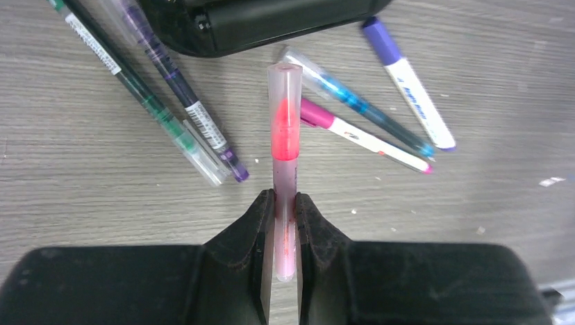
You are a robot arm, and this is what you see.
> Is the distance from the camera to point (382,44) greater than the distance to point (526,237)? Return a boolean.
false
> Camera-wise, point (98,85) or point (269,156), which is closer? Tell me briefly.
Closer: point (98,85)
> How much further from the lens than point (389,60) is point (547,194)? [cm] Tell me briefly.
Point (547,194) is 12.2 cm farther back.
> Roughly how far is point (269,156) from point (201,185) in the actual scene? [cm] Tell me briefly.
About 4.8 cm.
